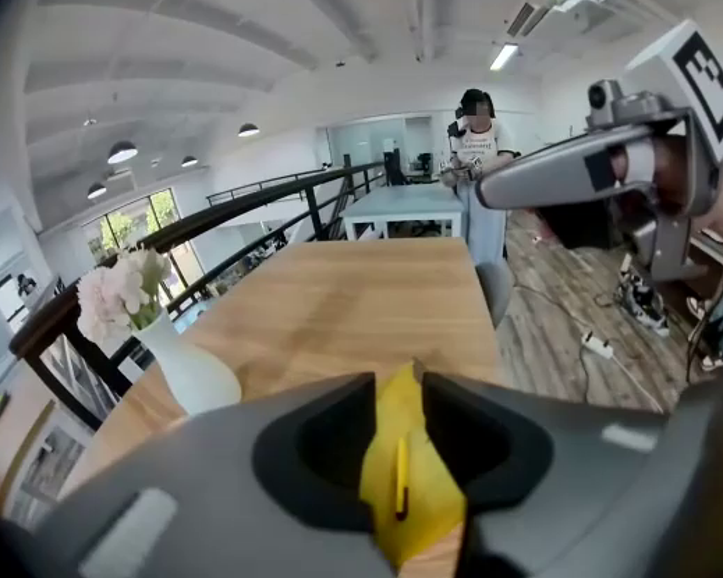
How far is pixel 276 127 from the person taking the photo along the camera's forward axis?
15.698 feet

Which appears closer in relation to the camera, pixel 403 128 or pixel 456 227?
pixel 456 227

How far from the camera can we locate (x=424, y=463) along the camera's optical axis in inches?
8.92

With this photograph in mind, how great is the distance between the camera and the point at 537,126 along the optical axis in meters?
3.138

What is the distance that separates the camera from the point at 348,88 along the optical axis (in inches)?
152.20

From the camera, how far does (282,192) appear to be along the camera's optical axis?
3.618 ft

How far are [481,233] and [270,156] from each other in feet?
20.733

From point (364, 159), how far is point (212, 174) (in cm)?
529.5

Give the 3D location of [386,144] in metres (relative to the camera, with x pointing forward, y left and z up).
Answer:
(5.022, -0.585, 4.005)

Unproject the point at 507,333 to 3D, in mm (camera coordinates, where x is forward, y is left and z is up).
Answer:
(1242, -1000, -333)

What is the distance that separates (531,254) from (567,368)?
1.586 m

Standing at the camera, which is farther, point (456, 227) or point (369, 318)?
point (456, 227)

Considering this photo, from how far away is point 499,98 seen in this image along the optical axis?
3.116 meters

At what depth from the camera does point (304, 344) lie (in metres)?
0.448

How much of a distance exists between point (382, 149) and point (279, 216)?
3.773 metres

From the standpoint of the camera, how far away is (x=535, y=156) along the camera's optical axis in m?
0.073

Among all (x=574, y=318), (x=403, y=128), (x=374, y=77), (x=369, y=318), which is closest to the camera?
(x=369, y=318)
